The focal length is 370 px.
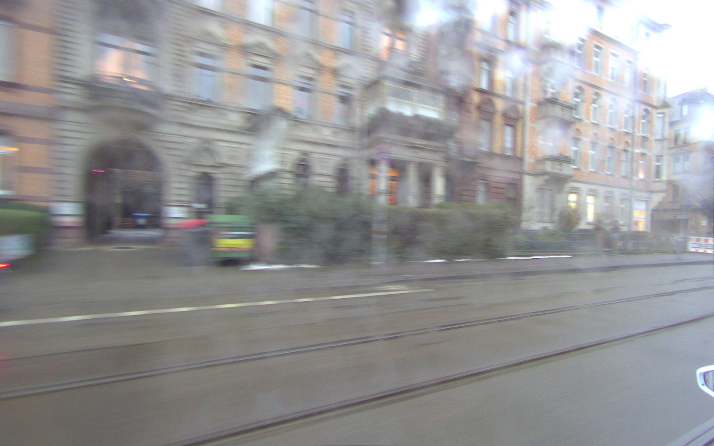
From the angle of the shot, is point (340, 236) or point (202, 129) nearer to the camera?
point (340, 236)

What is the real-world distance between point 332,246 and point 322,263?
22.9 inches

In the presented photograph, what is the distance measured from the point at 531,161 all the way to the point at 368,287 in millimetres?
19012

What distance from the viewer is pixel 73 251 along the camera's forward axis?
10.5 metres

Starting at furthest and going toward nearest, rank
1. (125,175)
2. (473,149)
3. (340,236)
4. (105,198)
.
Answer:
(125,175)
(105,198)
(473,149)
(340,236)

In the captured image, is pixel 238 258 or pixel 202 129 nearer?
pixel 238 258

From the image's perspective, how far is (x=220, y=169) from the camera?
15714mm

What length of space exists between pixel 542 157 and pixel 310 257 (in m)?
20.7

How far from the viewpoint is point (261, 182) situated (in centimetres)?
1060

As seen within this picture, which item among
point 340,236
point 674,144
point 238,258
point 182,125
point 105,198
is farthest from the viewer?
point 674,144

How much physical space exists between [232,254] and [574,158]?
28166 millimetres

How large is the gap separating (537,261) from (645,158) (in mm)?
29200

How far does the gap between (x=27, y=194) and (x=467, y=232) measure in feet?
52.2

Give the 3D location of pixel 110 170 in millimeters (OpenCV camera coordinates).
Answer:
(-17005, -3619, 24955)

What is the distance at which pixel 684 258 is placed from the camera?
2468cm

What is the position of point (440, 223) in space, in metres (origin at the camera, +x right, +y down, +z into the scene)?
(3.11, -0.08, 14.06)

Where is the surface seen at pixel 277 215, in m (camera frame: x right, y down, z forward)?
(-2.45, -0.29, 10.95)

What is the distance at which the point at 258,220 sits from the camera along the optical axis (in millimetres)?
10878

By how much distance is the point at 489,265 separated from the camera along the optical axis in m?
12.1

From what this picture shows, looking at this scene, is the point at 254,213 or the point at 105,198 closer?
the point at 254,213

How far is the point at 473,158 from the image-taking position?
22.0 meters

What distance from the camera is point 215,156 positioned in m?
15.5

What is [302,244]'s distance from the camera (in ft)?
37.2
